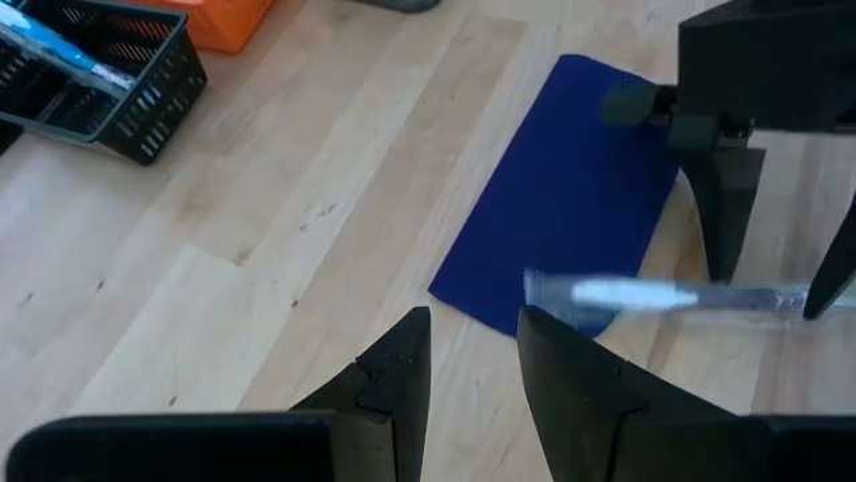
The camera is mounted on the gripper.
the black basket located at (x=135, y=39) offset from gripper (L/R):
left: 239 mm
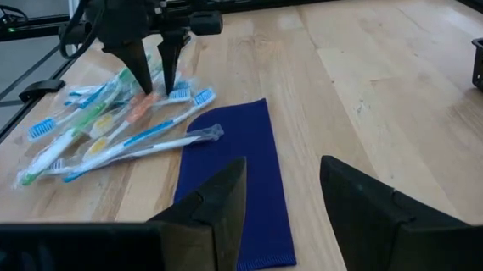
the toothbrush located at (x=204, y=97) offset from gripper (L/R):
left: 77 mm
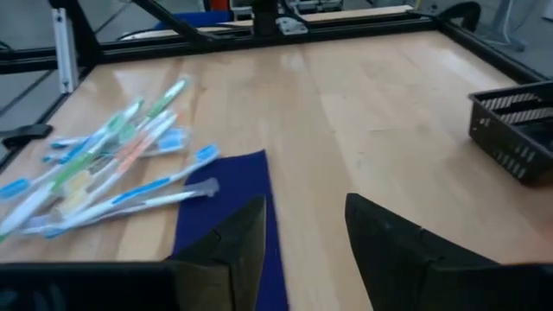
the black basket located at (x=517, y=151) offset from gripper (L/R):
right: 221 mm
